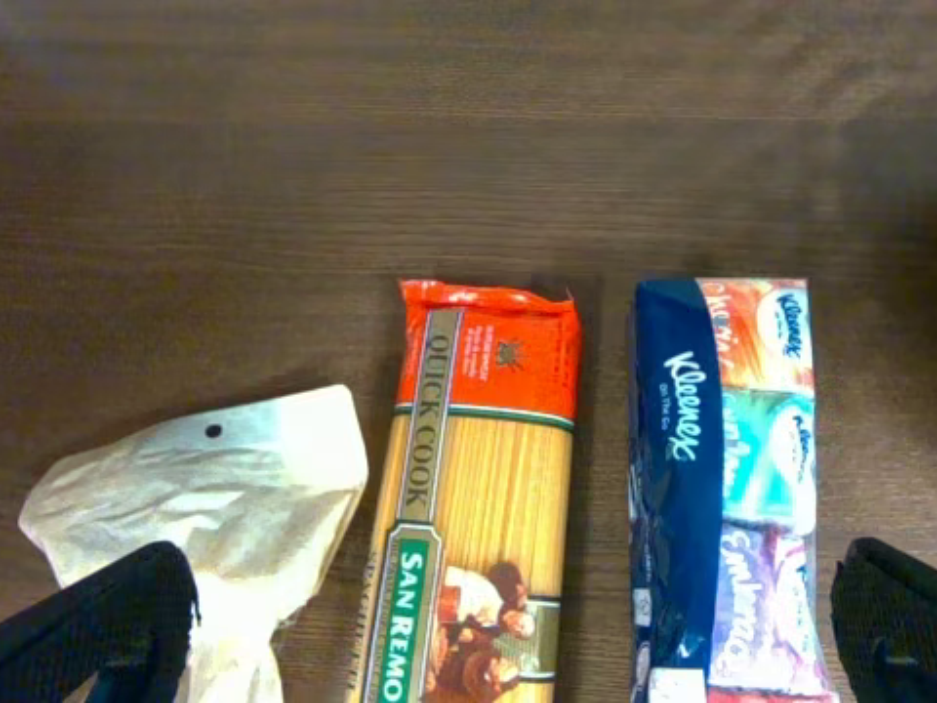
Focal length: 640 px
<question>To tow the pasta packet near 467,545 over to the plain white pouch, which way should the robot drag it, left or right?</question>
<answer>left</answer>
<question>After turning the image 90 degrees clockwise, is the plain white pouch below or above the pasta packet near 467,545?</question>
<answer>above</answer>
